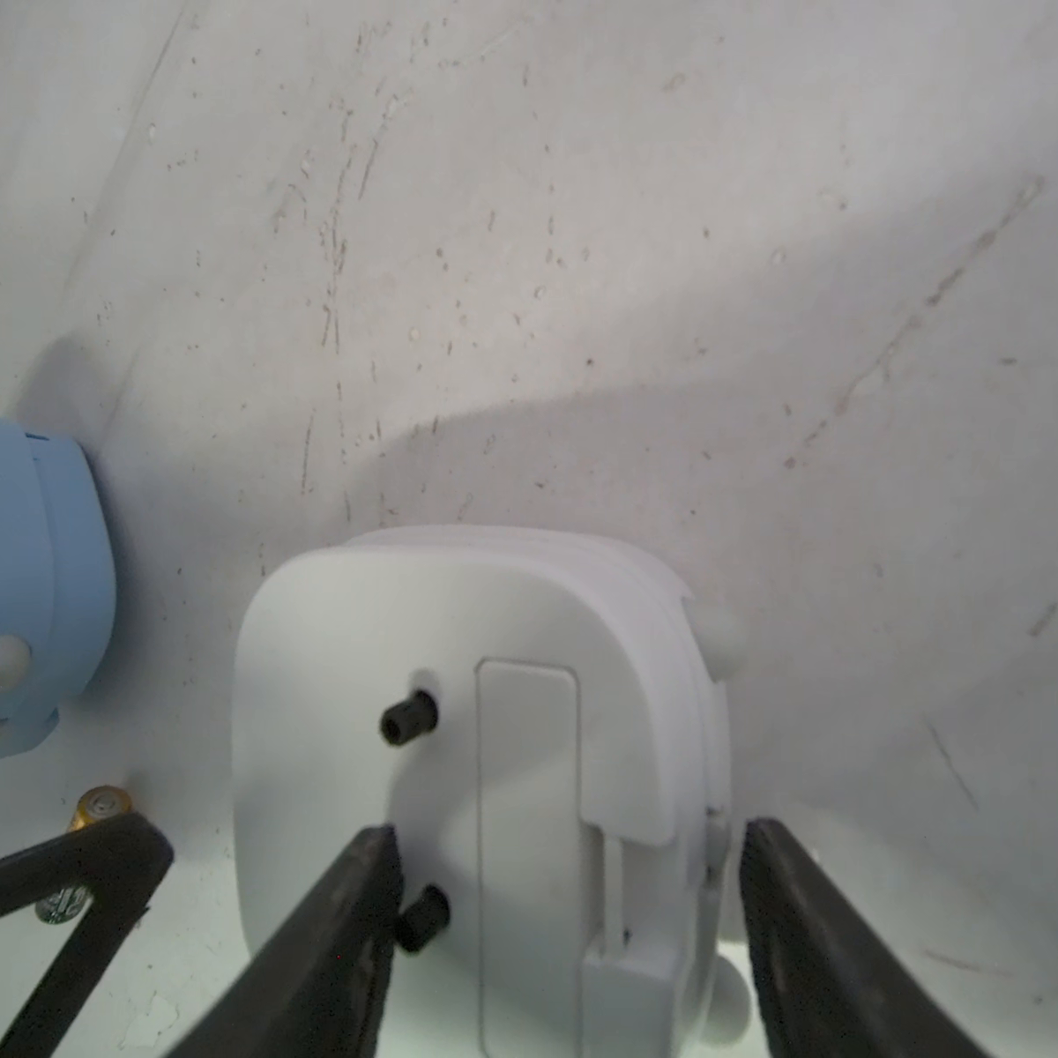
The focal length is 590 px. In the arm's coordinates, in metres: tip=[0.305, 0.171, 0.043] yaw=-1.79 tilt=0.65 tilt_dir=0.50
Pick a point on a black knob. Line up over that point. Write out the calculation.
Black knob: pixel (420, 920)
Where the gripper would land: (569, 854)
Error right in the picture ≈ -0.019 m
Error up in the picture ≈ -0.007 m
Picture right, in the arm's axes = (cos(yaw), sin(yaw)) = (cos(-1.79), sin(-1.79)) = (-0.217, -0.976)
Picture up, in the arm's axes = (-sin(yaw), cos(yaw)) = (0.976, -0.217)
Move = error right · picture right + error up · picture up = -0.019 · (-0.217, -0.976) + (-0.007) · (0.976, -0.217) = (-0.003, 0.020) m
Target = tip + move = (0.305, 0.171) + (-0.003, 0.020) = (0.302, 0.191) m
Length of the move = √((-0.003)² + 0.020²) = 0.02022 m
Lined up already (within 0.02 m)? 0.02022 ≥ 0.02, so no
